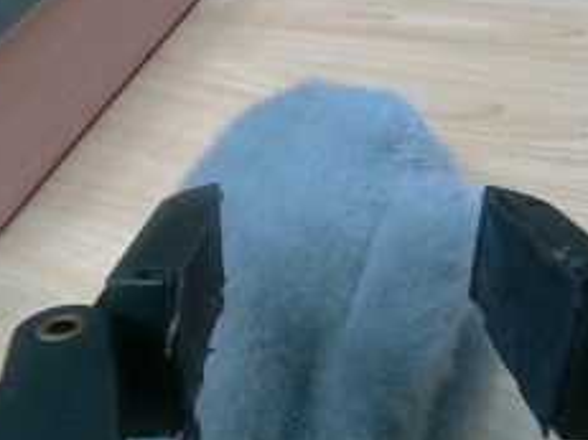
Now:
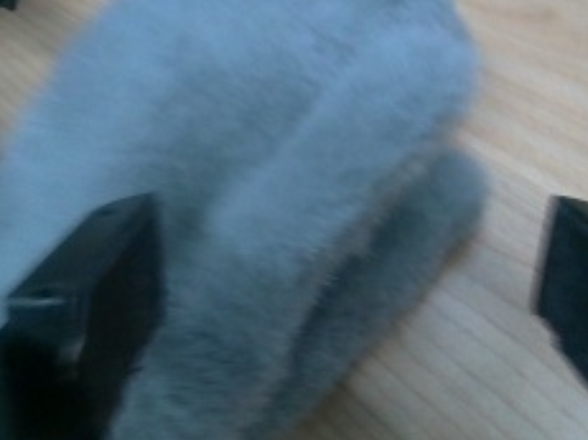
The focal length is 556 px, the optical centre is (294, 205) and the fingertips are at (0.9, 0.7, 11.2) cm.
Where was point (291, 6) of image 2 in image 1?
[314, 182]
